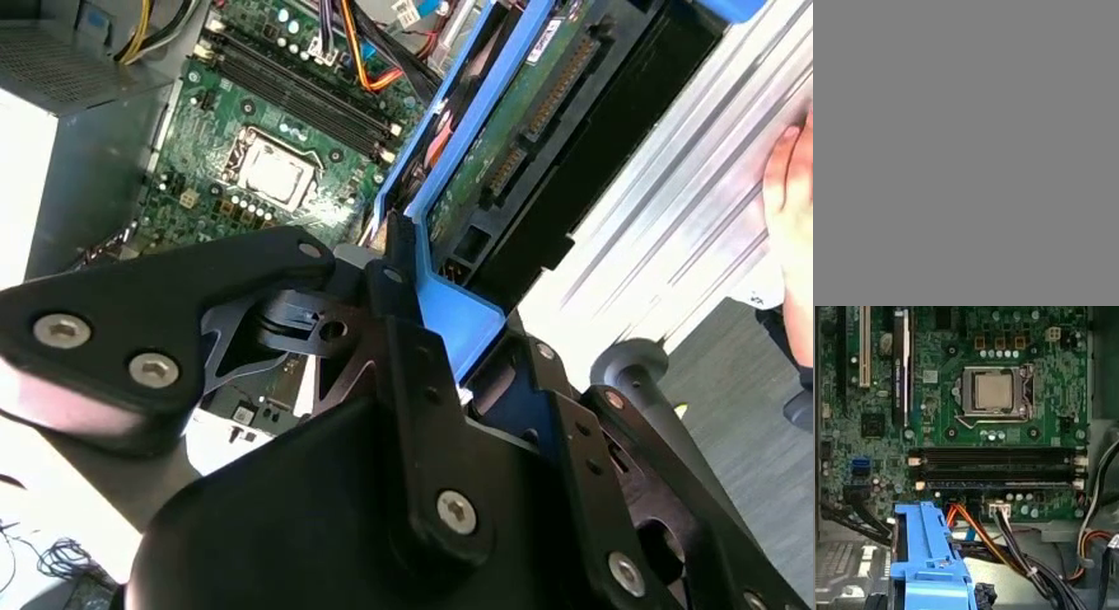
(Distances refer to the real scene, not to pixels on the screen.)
Measure how far the point at x=929, y=369 and the point at x=931, y=450 are from each other.
Answer: Around 7.4 centimetres.
Measure how far the point at x=879, y=605 and the blue carrier near x=929, y=575 are from each other.
Answer: Around 1.8 centimetres.
Measure how far the point at x=861, y=587 and the point at x=1067, y=589 are from each other.
Answer: Around 17.3 centimetres.
Measure how far the point at x=840, y=577 and the point at x=840, y=507 are from each other.
Answer: Around 9.9 centimetres.
Tell me the distance from the viewpoint to the blue carrier near x=929, y=575.
Answer: The depth is 14.3 centimetres.
Which of the point at x=931, y=450 and the point at x=879, y=605 is at the front, depth-wise?
Answer: The point at x=879, y=605 is closer.
Check if the point at x=929, y=369 is closer to camera than the point at x=840, y=577. Write 1 for yes and 0 for no.
Answer: 0
I need to know which of the point at x=861, y=587 and the point at x=1067, y=589 is farther from the camera.
Answer: The point at x=1067, y=589 sits farther back.
